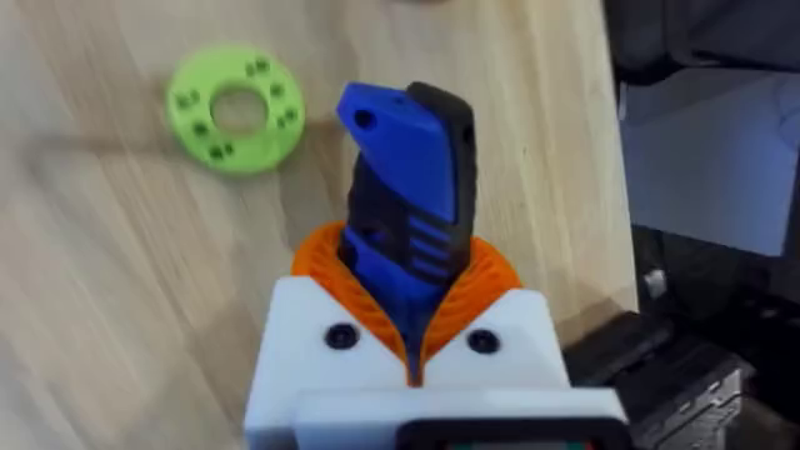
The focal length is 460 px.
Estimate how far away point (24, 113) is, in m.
0.280
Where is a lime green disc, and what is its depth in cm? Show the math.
Pixel: (223, 69)
Opposite edges: (235, 46), (235, 173)
Span in pixels = 173 - 46 = 127 px
True span ~ 8.4 cm
Distance from the camera = focal length * true span / span in pixels = 460 * 8.4 / 127 = 30.4 cm
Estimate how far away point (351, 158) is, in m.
0.370
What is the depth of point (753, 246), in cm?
113.7
